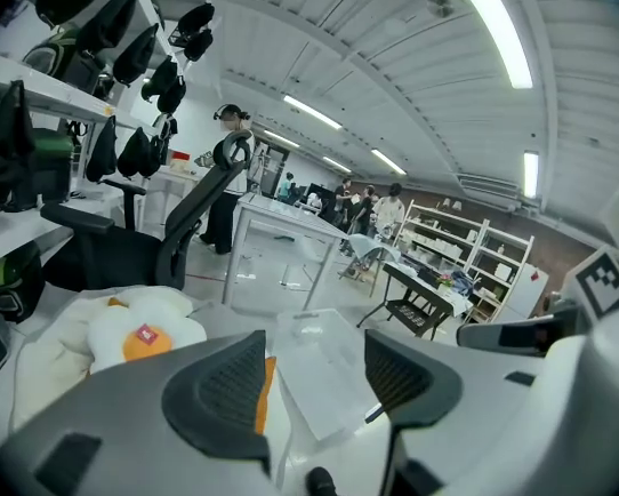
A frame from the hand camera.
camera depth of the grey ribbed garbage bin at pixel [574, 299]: Grey ribbed garbage bin not visible
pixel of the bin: [318, 369]
